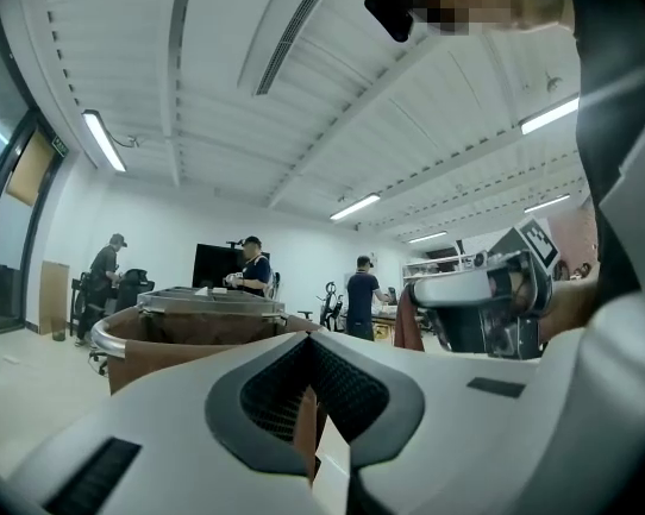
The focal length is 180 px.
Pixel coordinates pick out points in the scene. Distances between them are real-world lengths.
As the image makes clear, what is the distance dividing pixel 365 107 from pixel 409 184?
1.79 meters

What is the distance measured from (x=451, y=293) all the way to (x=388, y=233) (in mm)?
5299

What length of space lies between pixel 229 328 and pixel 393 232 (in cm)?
503.3

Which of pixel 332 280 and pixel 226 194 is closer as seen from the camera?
pixel 226 194

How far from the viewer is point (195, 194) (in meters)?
2.69

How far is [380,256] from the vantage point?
15.593 ft

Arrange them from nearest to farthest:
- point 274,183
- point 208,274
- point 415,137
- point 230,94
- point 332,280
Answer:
point 230,94 < point 415,137 < point 208,274 < point 274,183 < point 332,280

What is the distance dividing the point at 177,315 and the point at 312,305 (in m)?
3.34

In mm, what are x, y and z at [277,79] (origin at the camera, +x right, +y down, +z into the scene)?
(-388, -1621, 1155)

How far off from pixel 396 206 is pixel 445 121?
2254mm

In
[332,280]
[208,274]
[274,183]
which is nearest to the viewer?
[208,274]

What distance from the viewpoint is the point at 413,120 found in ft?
5.34

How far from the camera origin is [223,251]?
8.358 ft

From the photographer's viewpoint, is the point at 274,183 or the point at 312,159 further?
the point at 274,183

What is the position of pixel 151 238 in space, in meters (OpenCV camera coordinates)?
(-2.742, -0.257, 2.185)

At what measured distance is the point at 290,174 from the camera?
8.719 feet

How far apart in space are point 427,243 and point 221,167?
207.06 inches

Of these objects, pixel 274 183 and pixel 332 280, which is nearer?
pixel 274 183

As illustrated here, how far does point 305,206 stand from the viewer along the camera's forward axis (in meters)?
3.90

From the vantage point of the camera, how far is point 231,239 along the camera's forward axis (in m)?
3.02

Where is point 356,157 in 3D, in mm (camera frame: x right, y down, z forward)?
(501, -1426, 2329)

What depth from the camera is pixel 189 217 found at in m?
2.60

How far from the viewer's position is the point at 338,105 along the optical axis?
1524 mm
